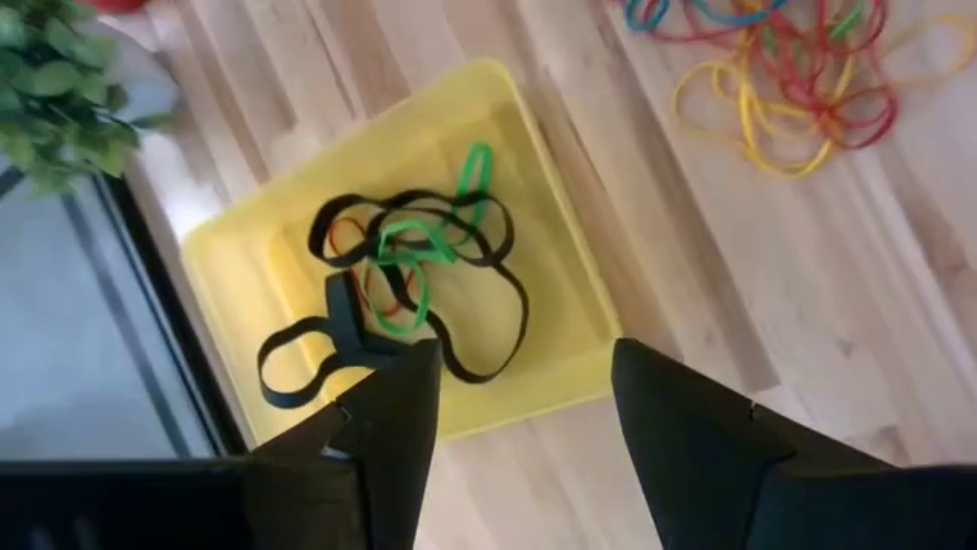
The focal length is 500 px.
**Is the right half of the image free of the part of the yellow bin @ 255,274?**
Yes.

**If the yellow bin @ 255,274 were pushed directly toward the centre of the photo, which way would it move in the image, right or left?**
Right.

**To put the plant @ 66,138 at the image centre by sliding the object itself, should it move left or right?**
Right.

